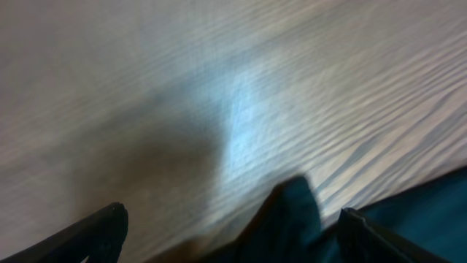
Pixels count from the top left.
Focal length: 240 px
In this wrist-cam shot, is the fabric at column 292, row 212 on the left or the right side of the fingers?
1) right
2) left
1
How far ahead of the fingertips is the fabric at column 292, row 212, measured along the gripper's pointing direction?
1) 11.0 cm
2) 7.0 cm
3) 4.4 cm
4) 17.2 cm
3
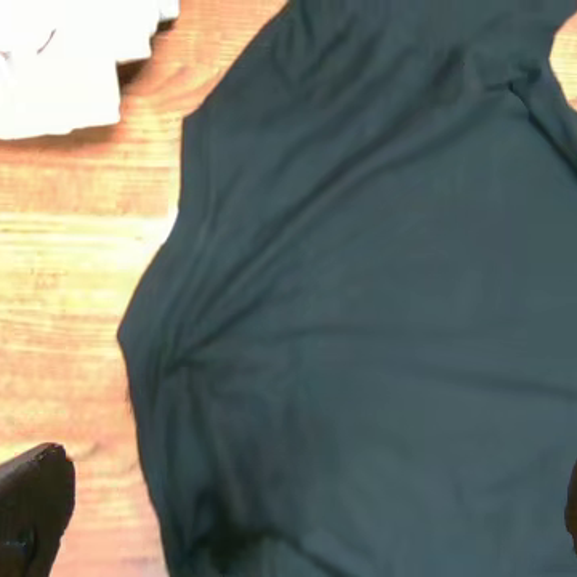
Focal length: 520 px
In this wrist-cam shot, is the fabric at column 452, row 289 on the left or the right side of the fingers?
1) left
2) right
2
How far ahead of the fingertips is the fabric at column 452, row 289, measured along the gripper's pointing direction?
1) 55.2 cm
2) 16.0 cm
3) 29.7 cm
4) 8.6 cm
3
